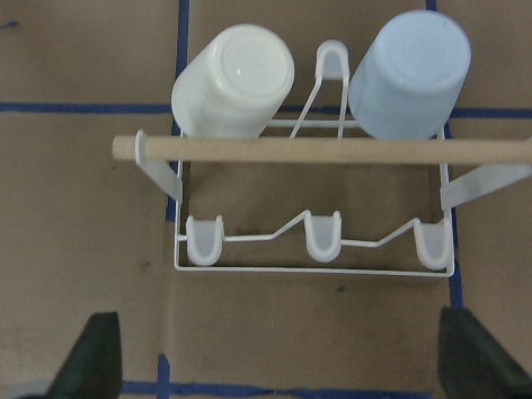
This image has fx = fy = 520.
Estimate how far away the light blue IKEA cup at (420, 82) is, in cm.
34.2
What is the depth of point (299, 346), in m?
0.424
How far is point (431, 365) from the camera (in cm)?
41.6
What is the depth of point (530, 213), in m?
0.442
